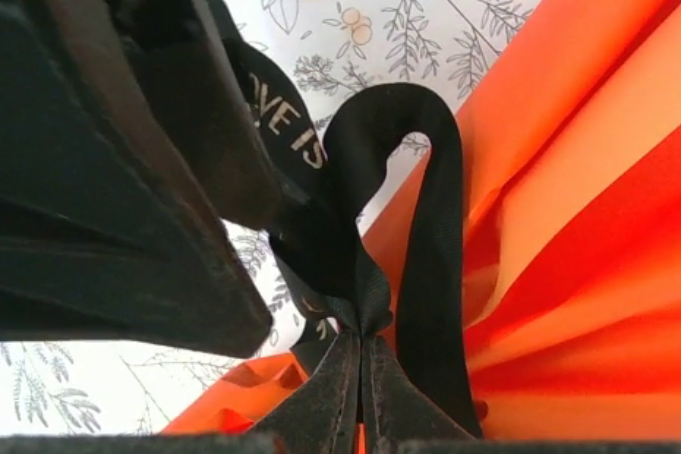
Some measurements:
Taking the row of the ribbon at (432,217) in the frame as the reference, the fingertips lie below it.
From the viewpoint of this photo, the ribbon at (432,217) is 6.6 inches away.
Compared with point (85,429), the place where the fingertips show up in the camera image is higher.
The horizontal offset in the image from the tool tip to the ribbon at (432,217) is 0.8 inches right.
